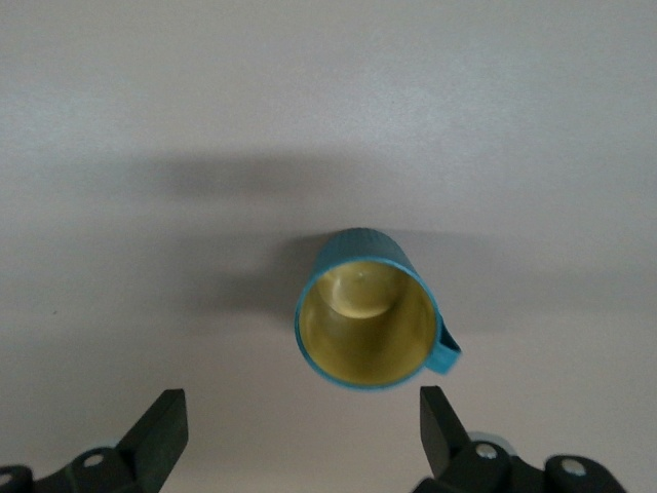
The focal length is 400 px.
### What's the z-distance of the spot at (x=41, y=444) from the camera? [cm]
Roughly 36.6cm

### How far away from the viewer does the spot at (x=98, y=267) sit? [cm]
Roughly 32.3cm

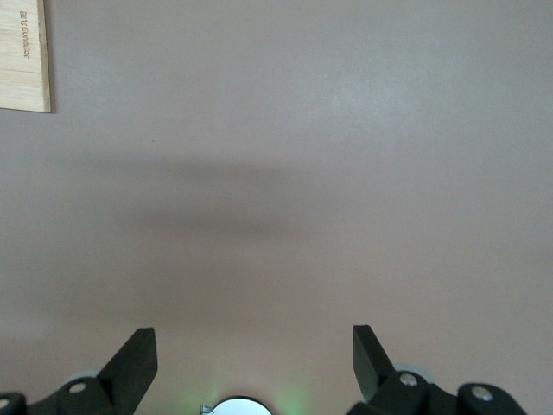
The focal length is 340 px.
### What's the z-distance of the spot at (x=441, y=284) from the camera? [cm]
Roughly 61.2cm

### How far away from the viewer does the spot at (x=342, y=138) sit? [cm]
Roughly 56.5cm

